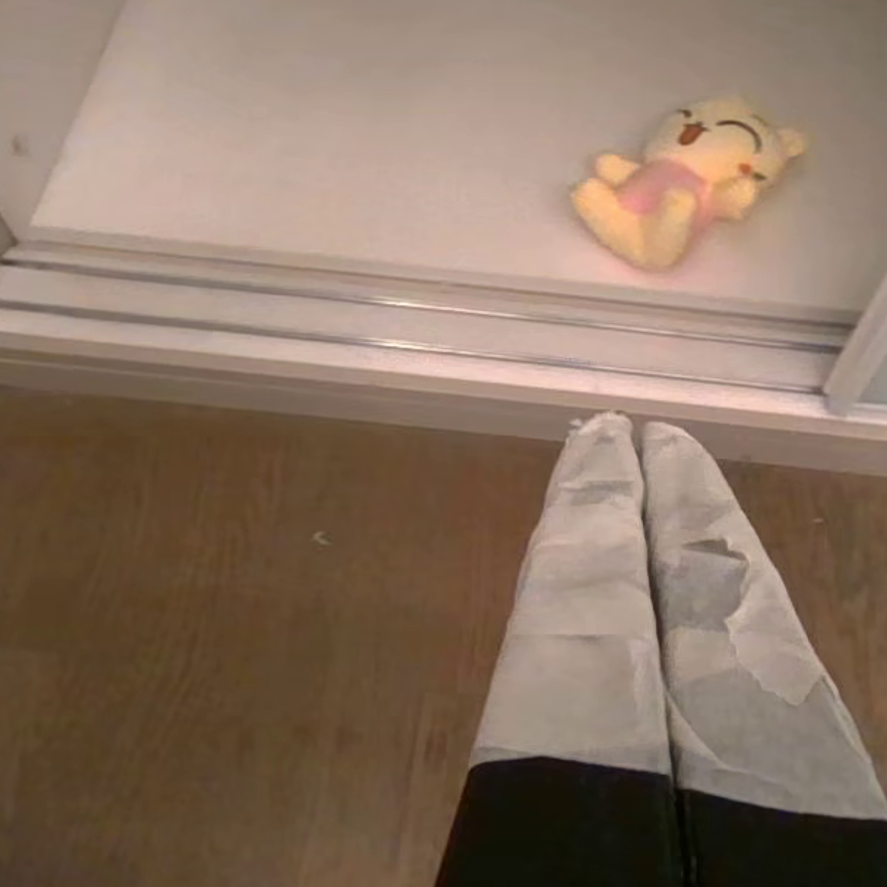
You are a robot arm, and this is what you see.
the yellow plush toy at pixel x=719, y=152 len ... 16cm.
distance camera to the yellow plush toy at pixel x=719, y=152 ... 74cm.
